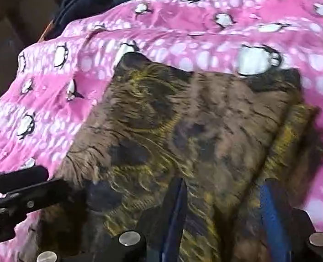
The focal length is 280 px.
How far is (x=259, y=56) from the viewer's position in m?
0.250

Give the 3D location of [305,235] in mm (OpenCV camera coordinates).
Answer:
(43, 34, 75)

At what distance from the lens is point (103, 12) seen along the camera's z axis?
0.651m

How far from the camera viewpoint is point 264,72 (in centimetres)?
23.4

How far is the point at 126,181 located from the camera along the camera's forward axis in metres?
0.229

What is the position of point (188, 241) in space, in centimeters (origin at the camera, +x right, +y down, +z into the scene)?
(1.5, 7.0, 16.8)

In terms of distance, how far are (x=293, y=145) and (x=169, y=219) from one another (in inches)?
4.99

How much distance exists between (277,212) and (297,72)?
0.162 meters

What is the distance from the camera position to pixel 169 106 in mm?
257

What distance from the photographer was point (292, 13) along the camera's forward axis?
1.170 feet

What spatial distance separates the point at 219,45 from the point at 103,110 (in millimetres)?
142

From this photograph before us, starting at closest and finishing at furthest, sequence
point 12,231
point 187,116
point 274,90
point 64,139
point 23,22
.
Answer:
1. point 12,231
2. point 274,90
3. point 187,116
4. point 64,139
5. point 23,22

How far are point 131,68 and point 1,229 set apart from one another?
21.0cm

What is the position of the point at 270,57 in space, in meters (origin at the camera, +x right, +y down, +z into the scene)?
(0.100, -0.069, 0.242)

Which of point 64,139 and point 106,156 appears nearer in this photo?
point 106,156

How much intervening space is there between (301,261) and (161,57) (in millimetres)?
289

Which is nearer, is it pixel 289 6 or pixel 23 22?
pixel 289 6

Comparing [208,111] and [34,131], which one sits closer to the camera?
[208,111]

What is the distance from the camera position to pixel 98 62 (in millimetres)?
400

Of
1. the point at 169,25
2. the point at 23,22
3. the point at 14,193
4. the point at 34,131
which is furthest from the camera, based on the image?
the point at 23,22

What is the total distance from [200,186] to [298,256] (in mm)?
128

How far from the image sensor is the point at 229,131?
212 mm

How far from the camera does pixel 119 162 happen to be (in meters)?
0.239
